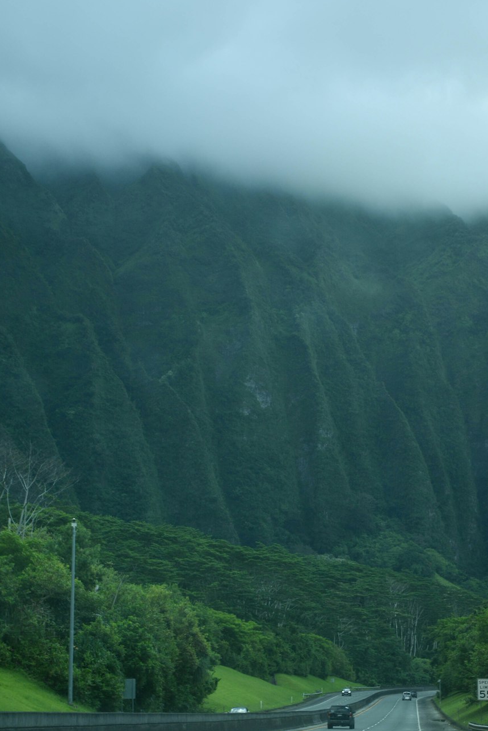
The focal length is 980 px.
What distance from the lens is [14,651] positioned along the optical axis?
161ft

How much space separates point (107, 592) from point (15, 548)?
9.01m

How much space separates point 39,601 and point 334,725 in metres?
20.8

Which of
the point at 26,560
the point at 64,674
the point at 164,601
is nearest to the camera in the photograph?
the point at 64,674

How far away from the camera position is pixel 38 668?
4850 centimetres

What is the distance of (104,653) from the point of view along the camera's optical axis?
5075 cm

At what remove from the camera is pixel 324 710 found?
74820mm

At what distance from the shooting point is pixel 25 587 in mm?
51659

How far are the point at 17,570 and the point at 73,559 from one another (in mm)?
20572

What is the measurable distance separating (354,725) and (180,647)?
12.6 metres

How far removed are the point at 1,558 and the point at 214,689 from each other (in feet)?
80.8

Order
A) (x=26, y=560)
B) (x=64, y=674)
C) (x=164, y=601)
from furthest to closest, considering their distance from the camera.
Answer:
1. (x=164, y=601)
2. (x=26, y=560)
3. (x=64, y=674)

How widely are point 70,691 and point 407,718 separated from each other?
145 feet

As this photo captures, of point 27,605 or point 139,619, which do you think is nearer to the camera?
point 27,605

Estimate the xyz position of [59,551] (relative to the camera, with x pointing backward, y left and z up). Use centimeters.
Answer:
(-6815, 1282, -1298)

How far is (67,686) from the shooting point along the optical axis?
48.0 metres

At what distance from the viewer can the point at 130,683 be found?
4487 centimetres

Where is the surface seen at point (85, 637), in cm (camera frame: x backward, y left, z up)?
(-5078, 824, -1417)

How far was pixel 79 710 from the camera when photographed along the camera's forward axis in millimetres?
46328

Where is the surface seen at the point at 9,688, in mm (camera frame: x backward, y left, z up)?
(-44195, 10591, -14619)

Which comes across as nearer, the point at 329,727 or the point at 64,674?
the point at 64,674

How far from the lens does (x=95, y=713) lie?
3269cm
